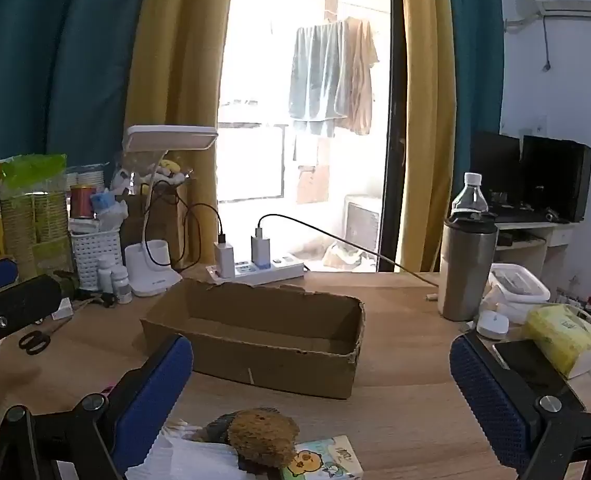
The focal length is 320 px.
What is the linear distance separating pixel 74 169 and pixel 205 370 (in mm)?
616

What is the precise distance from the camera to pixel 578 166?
1.201 meters

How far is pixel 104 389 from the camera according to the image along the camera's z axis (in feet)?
1.007

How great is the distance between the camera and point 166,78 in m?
0.643

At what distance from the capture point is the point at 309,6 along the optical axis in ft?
5.432

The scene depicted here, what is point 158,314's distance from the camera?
395 millimetres

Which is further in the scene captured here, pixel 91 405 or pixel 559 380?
pixel 559 380

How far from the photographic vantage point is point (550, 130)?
4.768 ft

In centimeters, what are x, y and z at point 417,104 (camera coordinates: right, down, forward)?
(41.7, -47.6, 99.0)

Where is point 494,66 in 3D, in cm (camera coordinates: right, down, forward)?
(104.7, -94.4, 129.0)

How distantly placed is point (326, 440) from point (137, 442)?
0.222 metres

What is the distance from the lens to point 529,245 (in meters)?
1.253

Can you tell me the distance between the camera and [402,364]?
371 mm

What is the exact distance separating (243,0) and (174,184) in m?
1.563

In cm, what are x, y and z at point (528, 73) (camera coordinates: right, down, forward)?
(153.3, -113.6, 150.7)

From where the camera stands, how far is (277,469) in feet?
0.696

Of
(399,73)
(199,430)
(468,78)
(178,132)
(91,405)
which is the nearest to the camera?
(91,405)

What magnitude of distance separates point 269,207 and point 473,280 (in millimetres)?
1911

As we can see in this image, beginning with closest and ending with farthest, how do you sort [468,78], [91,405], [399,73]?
[91,405] → [468,78] → [399,73]

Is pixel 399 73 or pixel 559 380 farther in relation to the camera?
pixel 399 73

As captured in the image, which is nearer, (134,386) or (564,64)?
(134,386)

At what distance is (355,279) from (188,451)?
1.599ft

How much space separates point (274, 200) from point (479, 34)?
170.4cm
